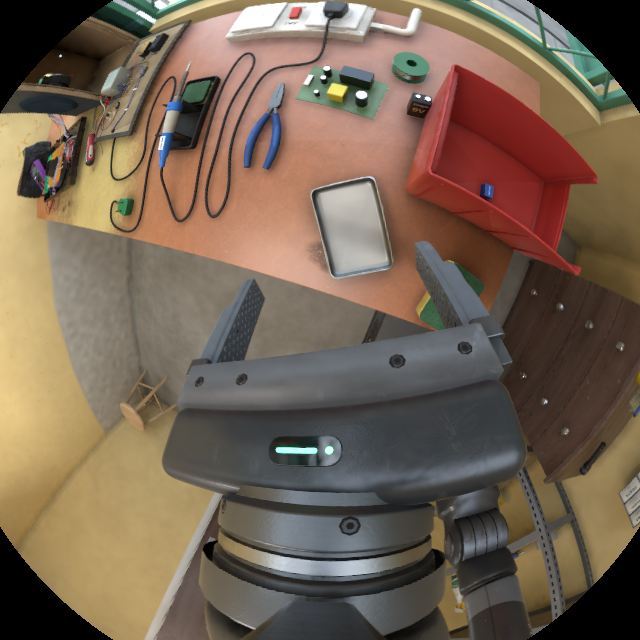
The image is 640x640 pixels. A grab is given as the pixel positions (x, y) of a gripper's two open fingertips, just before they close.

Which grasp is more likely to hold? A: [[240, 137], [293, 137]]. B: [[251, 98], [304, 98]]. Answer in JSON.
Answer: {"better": "A", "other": "off_balance"}

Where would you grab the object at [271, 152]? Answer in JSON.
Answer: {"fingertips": [[252, 124], [291, 124]]}

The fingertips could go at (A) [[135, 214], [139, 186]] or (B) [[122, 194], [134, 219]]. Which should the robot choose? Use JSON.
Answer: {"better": "B", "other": "misses"}

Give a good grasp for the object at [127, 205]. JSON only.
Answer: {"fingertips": [[126, 219], [128, 193]]}

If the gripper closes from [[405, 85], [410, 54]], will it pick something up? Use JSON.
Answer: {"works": true}

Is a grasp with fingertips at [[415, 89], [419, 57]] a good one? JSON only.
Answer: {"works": true}

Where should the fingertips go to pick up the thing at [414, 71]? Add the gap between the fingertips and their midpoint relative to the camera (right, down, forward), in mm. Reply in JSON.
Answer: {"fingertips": [[385, 62], [433, 78]], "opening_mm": 76, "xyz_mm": [133, -371, 173]}

